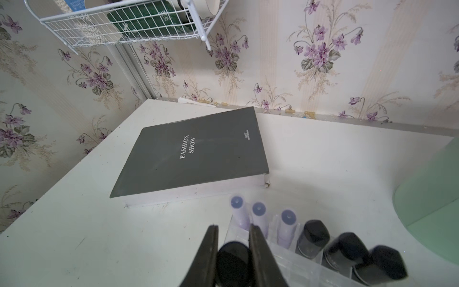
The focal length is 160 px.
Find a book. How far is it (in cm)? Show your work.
Position in the image: (193, 159)
Opposite edges: (123, 167), (263, 146)
Size in pixels = sqrt((263 - 123)^2 + (167 - 146)^2) = 142 px
Real size ≈ 26.9 cm
Depth = focal length * real size / size in pixels = 160 * 26.9 / 142 = 30.3 cm
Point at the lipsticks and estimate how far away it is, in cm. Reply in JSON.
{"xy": [288, 223], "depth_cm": 13.9}
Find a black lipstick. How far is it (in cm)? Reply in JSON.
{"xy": [232, 261], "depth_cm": 7.4}
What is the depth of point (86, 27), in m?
0.252
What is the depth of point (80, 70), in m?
0.422
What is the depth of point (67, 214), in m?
0.313
